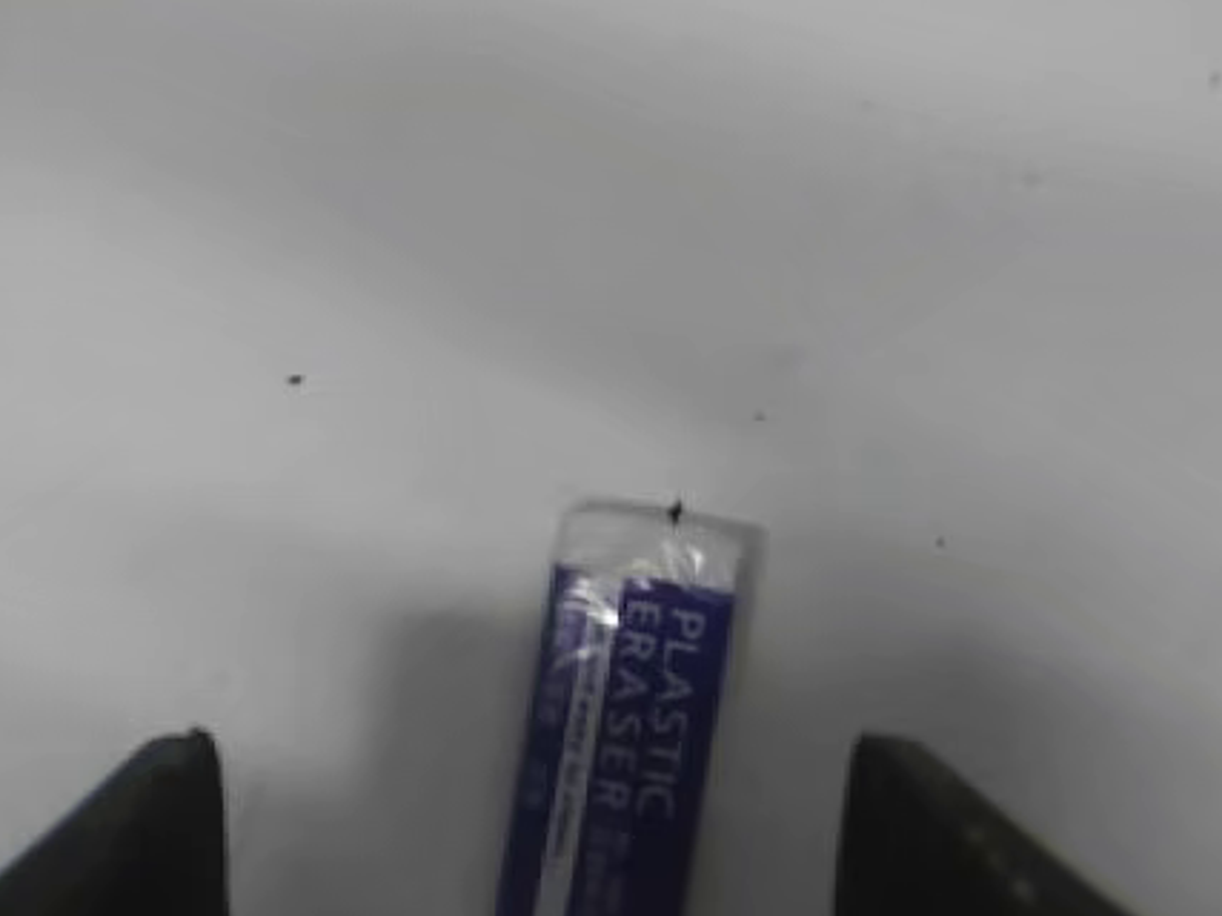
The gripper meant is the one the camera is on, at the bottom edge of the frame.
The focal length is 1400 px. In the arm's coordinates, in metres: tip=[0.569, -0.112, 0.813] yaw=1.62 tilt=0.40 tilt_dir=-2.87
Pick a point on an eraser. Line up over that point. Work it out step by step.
Eraser: pixel (645, 576)
Spot straight below the gripper: (549, 796)
Error right in the image ≈ 0.010 m
Error up in the image ≈ 0.024 m
Image right, in the arm's axes = (cos(yaw), sin(yaw)) = (cos(1.62), sin(1.62)) = (-0.049, 0.999)
Image up, in the arm's axes = (-sin(yaw), cos(yaw)) = (-0.999, -0.049)
Move = error right × image right + error up × image up = 0.010 × (-0.049, 0.999) + 0.024 × (-0.999, -0.049) = (-0.024, 0.009) m
New position = tip + move = (0.569, -0.112) + (-0.024, 0.009) = (0.545, -0.103) m
Length of the move = √((-0.024)² + 0.009²) = 0.026 m
Lined up before moving (within 0.02 m)? 0.026 ≥ 0.02, so no
